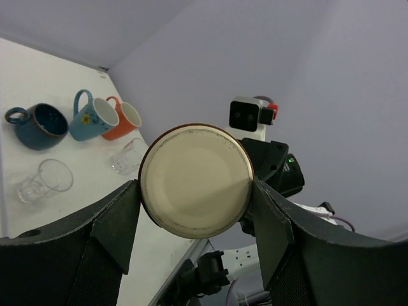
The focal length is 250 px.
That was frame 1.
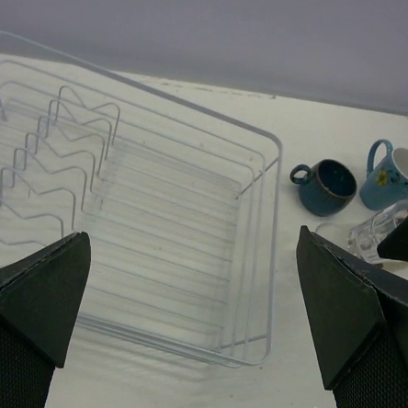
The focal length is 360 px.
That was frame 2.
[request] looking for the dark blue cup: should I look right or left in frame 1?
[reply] left
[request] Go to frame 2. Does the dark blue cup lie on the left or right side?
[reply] right
